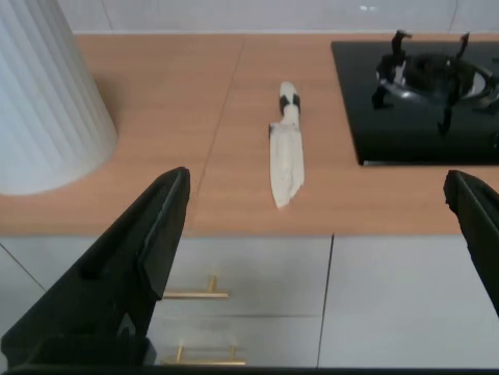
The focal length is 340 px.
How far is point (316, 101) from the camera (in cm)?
52.7
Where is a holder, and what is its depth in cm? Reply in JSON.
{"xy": [26, 99], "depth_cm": 33.1}
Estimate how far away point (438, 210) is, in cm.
37.6
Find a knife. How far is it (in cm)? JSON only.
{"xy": [287, 156], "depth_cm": 41.0}
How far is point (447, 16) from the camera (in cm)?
75.5
